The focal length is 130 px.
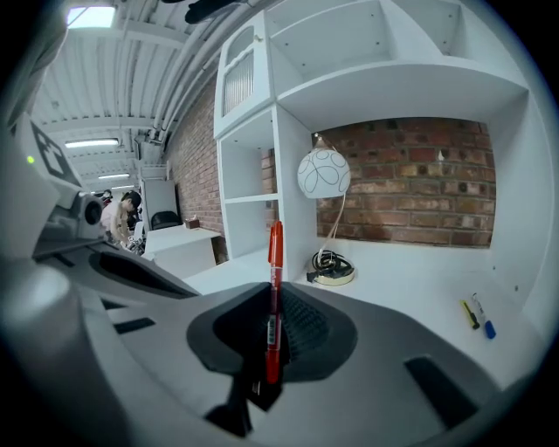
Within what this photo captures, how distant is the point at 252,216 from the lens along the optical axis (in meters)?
0.590

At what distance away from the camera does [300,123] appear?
0.386 m

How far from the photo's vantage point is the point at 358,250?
1.386 ft

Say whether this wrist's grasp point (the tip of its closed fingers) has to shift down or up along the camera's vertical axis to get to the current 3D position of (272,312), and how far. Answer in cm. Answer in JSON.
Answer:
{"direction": "down", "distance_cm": 2.9}

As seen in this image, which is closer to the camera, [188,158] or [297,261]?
[297,261]

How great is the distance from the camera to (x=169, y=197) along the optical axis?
1822mm

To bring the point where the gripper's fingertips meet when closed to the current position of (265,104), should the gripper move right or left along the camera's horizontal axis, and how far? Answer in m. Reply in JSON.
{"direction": "left", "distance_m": 0.025}

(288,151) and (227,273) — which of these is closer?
(288,151)

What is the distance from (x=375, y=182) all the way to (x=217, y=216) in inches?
46.75

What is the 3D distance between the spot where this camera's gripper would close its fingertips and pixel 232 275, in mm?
371

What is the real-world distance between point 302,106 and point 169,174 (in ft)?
10.998

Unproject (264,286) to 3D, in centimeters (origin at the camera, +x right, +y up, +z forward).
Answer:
(-1.1, -5.7, 10.1)

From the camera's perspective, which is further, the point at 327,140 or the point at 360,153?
the point at 327,140

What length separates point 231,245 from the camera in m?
0.510

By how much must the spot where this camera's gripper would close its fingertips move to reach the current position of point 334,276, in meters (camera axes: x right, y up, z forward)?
(0.155, -0.099, 0.203)

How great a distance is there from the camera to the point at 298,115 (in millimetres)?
350

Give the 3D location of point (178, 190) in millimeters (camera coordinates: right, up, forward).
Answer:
(-1753, 476, 1987)

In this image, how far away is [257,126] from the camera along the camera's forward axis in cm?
37.3

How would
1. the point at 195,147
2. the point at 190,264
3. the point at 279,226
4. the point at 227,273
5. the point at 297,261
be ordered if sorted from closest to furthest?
the point at 279,226 → the point at 297,261 → the point at 227,273 → the point at 190,264 → the point at 195,147

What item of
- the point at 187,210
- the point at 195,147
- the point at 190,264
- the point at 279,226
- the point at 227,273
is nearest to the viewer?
the point at 279,226

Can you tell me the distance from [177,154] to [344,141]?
2.611 meters

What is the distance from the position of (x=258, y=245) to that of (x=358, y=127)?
0.675 m

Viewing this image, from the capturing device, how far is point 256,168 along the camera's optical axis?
0.593m

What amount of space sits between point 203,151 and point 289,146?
50.92 inches

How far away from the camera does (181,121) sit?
1.711 m

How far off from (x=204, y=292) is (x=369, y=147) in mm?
745

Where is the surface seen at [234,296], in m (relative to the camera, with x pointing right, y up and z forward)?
(-0.028, -0.052, 0.077)
